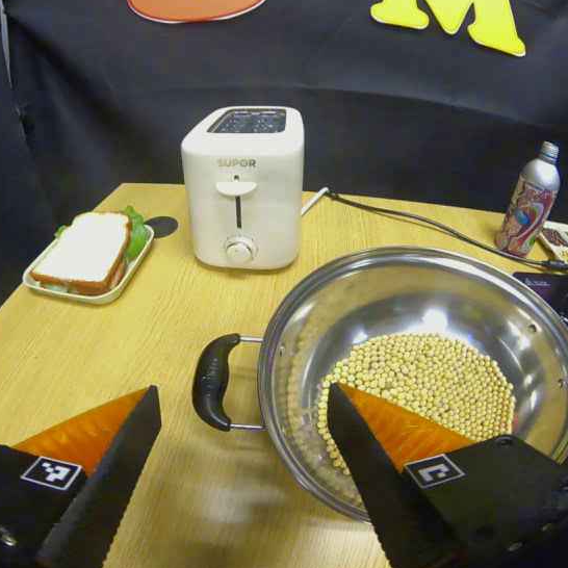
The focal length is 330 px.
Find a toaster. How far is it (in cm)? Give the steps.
Position in the image: (244, 143)
Opposite edges: (185, 187), (302, 187)
Size in the image = 302 - 185 = 117 px
Physical size ≈ 11.2 cm
Distance from the camera = focal length × physical size / size in the image = 330 × 11.2 / 117 = 31.6 cm
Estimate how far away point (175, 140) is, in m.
0.58
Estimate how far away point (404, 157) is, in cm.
57.5
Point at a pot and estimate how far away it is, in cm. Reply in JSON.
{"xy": [397, 288], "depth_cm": 27.7}
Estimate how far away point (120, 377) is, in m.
0.25
